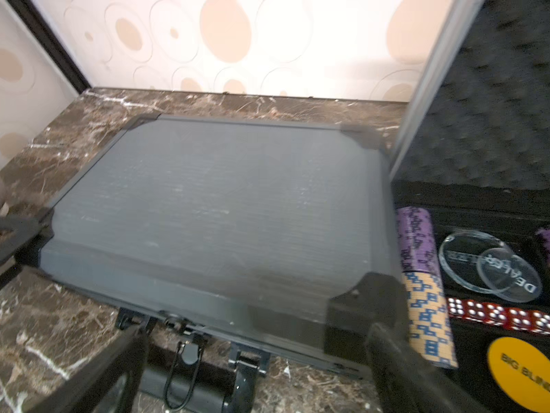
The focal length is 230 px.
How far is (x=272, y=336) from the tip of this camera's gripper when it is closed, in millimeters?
65

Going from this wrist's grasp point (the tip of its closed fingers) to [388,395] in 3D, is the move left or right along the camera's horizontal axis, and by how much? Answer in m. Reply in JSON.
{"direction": "right", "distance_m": 0.047}

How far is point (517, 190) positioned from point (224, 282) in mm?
320

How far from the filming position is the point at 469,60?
0.175 metres

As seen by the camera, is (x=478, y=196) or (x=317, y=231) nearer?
(x=317, y=231)

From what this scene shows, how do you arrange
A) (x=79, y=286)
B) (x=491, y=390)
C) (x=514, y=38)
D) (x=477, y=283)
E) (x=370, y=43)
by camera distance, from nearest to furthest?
(x=514, y=38) < (x=79, y=286) < (x=491, y=390) < (x=477, y=283) < (x=370, y=43)

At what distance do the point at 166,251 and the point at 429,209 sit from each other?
278mm

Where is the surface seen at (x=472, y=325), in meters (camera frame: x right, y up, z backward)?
(0.182, -0.103, -0.230)

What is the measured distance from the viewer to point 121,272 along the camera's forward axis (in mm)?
178

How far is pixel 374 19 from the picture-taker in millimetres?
381

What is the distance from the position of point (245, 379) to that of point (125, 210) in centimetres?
18.1

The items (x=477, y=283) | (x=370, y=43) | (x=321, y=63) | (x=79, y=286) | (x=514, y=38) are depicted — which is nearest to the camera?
(x=514, y=38)

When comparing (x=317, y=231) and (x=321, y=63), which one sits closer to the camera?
(x=317, y=231)

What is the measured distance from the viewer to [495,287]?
0.247 m

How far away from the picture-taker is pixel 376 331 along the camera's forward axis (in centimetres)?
9.2

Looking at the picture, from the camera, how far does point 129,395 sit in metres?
0.079

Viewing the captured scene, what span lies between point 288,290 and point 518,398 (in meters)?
0.211

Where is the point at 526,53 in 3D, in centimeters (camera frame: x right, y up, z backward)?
(16.8, 9.6, -16.9)

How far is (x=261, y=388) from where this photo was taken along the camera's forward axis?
0.222m

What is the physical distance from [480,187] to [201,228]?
11.91 inches

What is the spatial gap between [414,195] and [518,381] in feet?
0.549

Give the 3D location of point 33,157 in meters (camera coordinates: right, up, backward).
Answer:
(-0.491, 0.094, -0.426)

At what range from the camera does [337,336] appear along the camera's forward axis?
0.467ft

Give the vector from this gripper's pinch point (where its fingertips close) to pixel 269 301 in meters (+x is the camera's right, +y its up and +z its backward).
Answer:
(0.003, -0.009, -0.060)

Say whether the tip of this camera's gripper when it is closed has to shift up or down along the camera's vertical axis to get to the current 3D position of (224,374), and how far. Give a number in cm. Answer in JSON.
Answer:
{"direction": "down", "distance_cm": 10.7}

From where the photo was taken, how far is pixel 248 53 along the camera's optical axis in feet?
1.500
